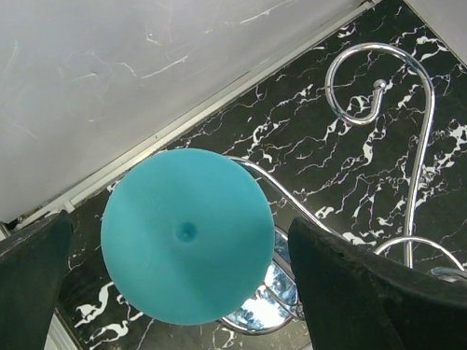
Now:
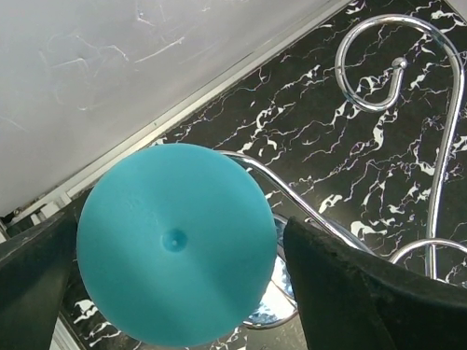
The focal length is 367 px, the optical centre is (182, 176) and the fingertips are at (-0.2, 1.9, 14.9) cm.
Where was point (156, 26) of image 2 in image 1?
[163, 46]
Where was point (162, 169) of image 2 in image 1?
[175, 169]
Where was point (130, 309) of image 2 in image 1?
[149, 290]
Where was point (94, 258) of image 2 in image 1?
[118, 247]
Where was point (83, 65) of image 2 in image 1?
[95, 80]
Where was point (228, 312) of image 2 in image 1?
[233, 295]
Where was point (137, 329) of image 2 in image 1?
[155, 309]
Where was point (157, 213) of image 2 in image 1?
[170, 208]
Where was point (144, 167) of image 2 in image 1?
[160, 169]
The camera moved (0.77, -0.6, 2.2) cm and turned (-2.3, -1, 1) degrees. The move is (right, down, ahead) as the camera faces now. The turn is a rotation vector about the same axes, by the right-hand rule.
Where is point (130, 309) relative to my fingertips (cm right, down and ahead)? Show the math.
Same point in image 1: (149, 290)
Lens distortion: small
With the camera's turn undone = (149, 290) rotated by (2.3, 1, -1) degrees = (158, 274)
Disparity in y = 274 − 309 = -35 px
Pixels from centre = 274 − 176 = 98 px
Depth = (focal length × move down − pixels from centre × move ahead) / disparity = (367 × (-0.6) − 98 × 2.2) / (-35) = (-220.2 − 215.6) / (-35) = -435.8 / (-35) = 12.5 cm
Right of the camera = (x − centre x) × depth / focal length = (130 − 182) × 12.5 / 367 = -1.8 cm
Down from the camera = (y − centre y) × depth / focal length = (309 − 176) × 12.5 / 367 = 4.5 cm
From the fingertips = (right, down, depth) − fingertips = (-1.8, 4.5, 12.5) − (-0.2, 1.9, 14.9) = (-1.6, 2.6, -2.4) cm
Would the fingertips close on that exact spot? maybe
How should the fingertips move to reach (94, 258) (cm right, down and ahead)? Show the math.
Same point in image 1: (118, 247)
Lens distortion: small
With the camera's turn undone = (118, 247) rotated by (2.3, 1, -1) degrees = (126, 233)
Disparity in x = 126 − 94 = 32 px
Pixels from centre = 126 − 182 = -56 px
Depth = (focal length × move right − pixels from centre × move ahead) / disparity = (367 × 0.77 − (-56) × 2.2) / 32 = (282.59 − (-123.2)) / 32 = 405.79 / 32 = 12.7 cm
Right of the camera = (x − centre x) × depth / focal length = (94 − 182) × 12.7 / 367 = -3.0 cm
Down from the camera = (y − centre y) × depth / focal length = (258 − 176) × 12.7 / 367 = 2.8 cm
From the fingertips = (right, down, depth) − fingertips = (-3.0, 2.8, 12.7) − (-0.2, 1.9, 14.9) = (-2.8, 0.9, -2.2) cm
Would the fingertips close on that exact spot? maybe
